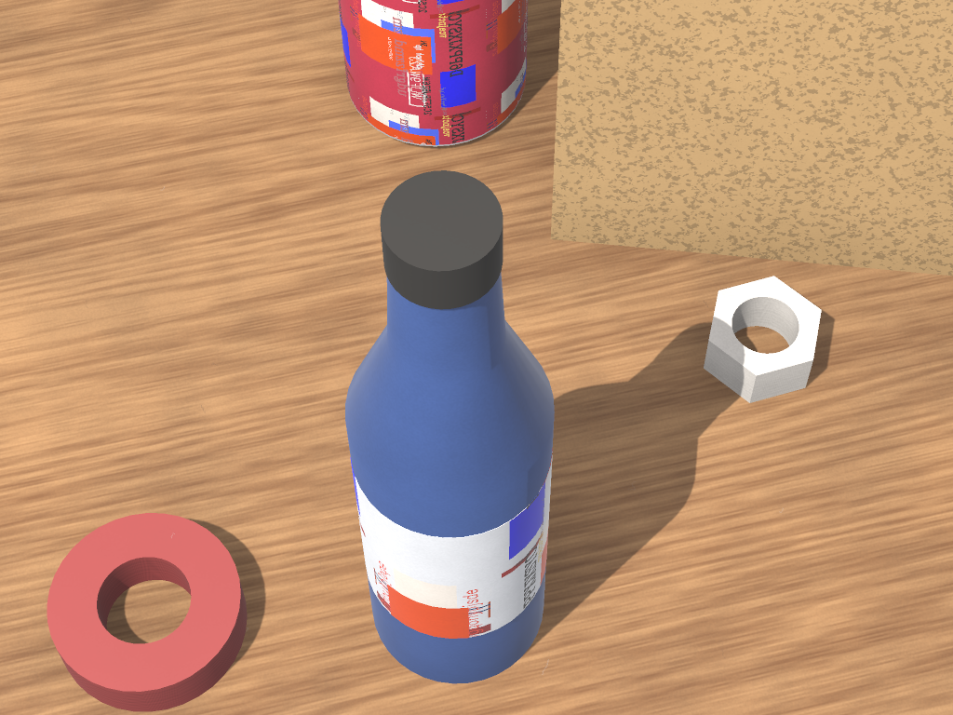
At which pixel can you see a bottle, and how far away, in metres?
(450, 442), 0.505 metres

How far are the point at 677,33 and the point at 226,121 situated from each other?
22.1 cm

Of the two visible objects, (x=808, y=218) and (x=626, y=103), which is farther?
(x=808, y=218)

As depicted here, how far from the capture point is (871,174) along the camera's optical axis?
67.3 cm

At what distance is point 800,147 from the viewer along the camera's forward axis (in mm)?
664

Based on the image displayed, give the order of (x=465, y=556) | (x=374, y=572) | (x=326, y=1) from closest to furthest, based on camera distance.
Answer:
1. (x=465, y=556)
2. (x=374, y=572)
3. (x=326, y=1)

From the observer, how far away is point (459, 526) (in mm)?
532

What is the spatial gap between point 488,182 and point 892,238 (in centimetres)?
16.0

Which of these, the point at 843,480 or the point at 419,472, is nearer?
the point at 419,472

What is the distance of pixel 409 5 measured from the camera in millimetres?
679

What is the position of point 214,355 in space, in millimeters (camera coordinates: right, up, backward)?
(-99, 1, -705)

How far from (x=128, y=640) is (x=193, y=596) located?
32 millimetres

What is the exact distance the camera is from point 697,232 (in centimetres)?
71.6

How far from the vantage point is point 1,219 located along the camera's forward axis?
73.9 cm

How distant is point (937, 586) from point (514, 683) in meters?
0.153

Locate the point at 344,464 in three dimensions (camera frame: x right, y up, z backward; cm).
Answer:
(-4.8, -3.9, -68.1)

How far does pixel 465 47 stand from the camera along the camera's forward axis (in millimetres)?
702

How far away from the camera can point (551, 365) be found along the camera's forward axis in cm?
70.2
